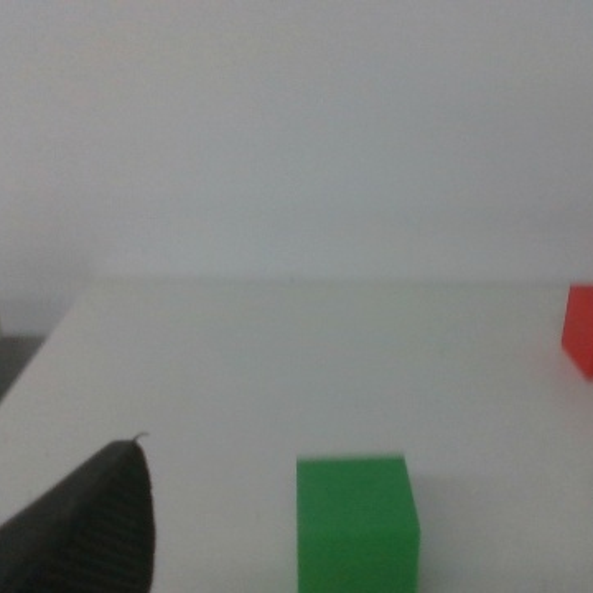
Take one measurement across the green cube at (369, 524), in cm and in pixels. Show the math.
Actual size ≈ 4.9 cm
Edge pixels: (297, 524), (417, 524)
Apparent size = 417 - 297 = 120 px
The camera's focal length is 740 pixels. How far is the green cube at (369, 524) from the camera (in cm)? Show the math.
Distance from the camera = focal length · actual size / apparent size = 740 · 4.9 / 120 = 30.2 cm
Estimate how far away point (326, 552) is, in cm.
30.3
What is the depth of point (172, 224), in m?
0.630
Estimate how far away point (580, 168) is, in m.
0.616
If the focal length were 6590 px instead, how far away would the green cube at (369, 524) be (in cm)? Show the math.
Distance from the camera = focal length · actual size / apparent size = 6590 · 4.9 / 120 = 269.1 cm
